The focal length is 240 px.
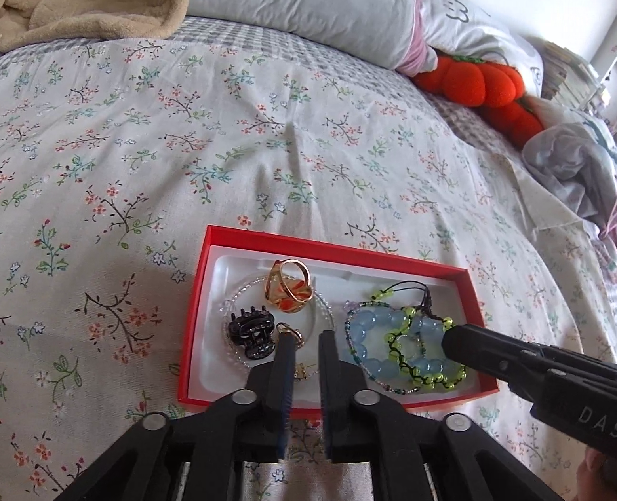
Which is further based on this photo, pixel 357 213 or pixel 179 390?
pixel 357 213

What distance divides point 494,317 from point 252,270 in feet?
0.828

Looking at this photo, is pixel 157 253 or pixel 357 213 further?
pixel 357 213

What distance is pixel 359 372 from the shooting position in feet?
0.291

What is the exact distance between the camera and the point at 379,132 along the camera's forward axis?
389mm

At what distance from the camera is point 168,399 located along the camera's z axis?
0.443 feet

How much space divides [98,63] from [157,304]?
385mm

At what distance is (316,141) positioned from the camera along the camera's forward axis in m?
0.341

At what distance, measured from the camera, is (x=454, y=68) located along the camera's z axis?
596mm

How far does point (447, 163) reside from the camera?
1.362ft

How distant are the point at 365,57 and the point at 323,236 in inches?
22.89

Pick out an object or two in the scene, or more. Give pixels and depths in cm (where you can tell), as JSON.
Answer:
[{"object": "green bead bracelet", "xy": [423, 351]}, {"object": "orange plush pumpkin", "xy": [473, 82], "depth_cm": 57.5}, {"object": "red box", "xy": [271, 241], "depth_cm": 15.6}, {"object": "blue bead bracelet", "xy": [383, 343]}, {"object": "floral bedsheet", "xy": [152, 153], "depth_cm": 23.7}]

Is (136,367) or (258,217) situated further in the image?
(258,217)

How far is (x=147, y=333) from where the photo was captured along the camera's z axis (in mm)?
152

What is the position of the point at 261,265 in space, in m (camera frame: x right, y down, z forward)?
(-0.026, 0.008, 0.161)

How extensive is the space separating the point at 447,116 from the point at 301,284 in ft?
2.168

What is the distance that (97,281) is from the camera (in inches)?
5.99

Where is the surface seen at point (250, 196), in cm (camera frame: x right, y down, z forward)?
(-4.8, -4.6, 24.0)
